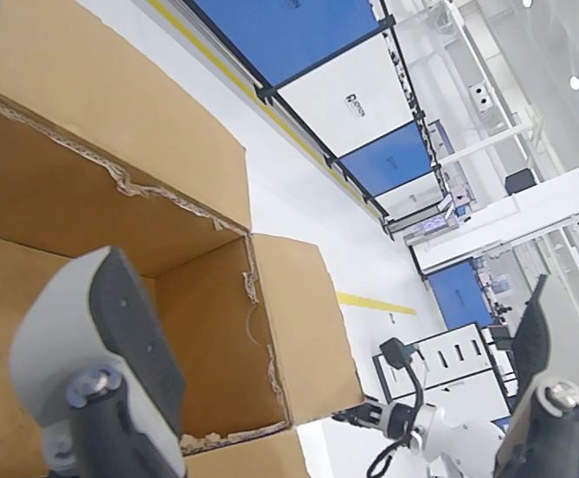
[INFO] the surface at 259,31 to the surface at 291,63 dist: 1.2 feet
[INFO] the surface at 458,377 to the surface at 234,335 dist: 9.2 feet
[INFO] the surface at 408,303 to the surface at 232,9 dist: 12.5 feet
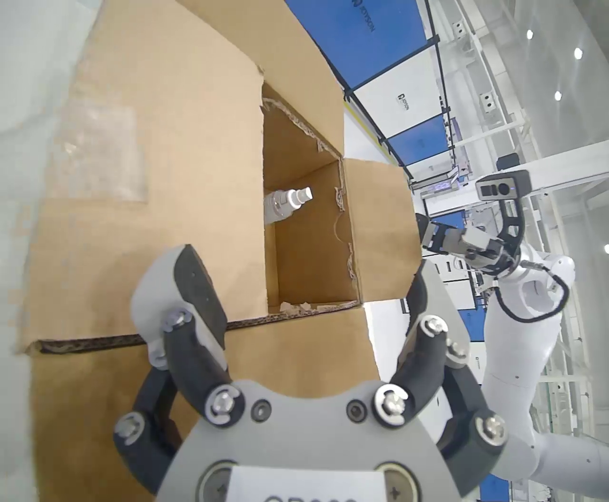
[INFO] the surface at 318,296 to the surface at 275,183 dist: 0.7 feet
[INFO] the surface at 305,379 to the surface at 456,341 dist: 0.5 feet
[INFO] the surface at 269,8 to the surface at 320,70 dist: 0.3 feet
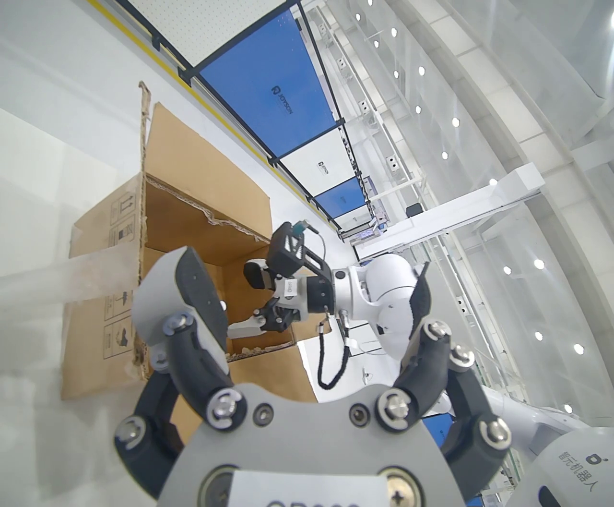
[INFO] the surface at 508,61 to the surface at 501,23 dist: 2.4 feet
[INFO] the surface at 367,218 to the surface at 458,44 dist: 14.8 feet
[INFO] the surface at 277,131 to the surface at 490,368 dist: 23.6 feet
